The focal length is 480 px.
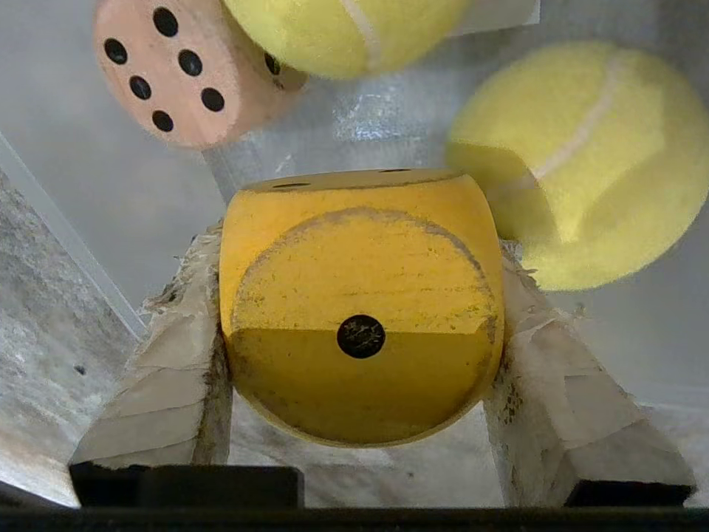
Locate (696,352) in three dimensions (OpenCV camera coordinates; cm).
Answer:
(13.9, 3.5, 20.6)

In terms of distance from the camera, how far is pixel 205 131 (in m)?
0.144

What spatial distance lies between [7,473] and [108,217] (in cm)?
99.6

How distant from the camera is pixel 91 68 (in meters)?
0.200

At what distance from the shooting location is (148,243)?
10.57 inches

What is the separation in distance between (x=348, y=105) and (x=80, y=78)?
128 millimetres

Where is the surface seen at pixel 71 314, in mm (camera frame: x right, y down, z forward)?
(-226, 39, 358)

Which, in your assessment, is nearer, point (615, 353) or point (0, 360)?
point (615, 353)

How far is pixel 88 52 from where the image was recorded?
0.196 m

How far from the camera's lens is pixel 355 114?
0.587 feet

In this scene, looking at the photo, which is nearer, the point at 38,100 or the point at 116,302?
the point at 38,100

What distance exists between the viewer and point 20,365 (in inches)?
18.55

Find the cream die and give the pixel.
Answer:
(176, 73)

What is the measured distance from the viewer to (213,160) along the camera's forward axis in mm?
215

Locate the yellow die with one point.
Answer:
[362,296]

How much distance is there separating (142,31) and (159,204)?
0.426ft

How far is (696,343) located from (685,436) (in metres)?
0.065

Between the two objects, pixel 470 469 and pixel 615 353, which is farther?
pixel 470 469

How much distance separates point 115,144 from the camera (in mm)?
226
